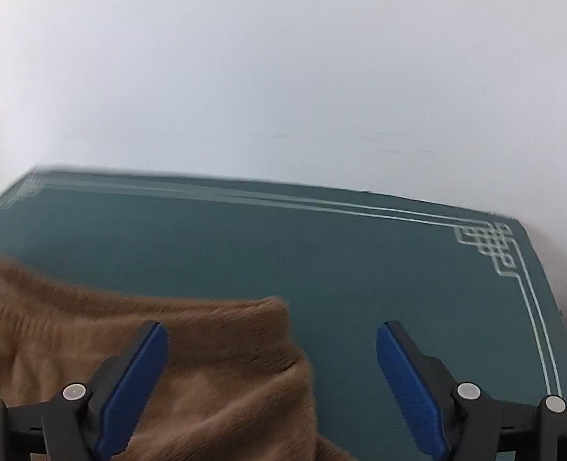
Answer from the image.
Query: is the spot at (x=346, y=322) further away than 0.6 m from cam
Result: no
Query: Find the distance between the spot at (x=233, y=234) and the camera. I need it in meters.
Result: around 0.318 m
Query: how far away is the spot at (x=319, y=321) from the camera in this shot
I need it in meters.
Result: around 0.242 m
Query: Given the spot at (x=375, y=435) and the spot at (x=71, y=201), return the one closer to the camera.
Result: the spot at (x=375, y=435)
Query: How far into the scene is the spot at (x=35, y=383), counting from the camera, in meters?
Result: around 0.169 m
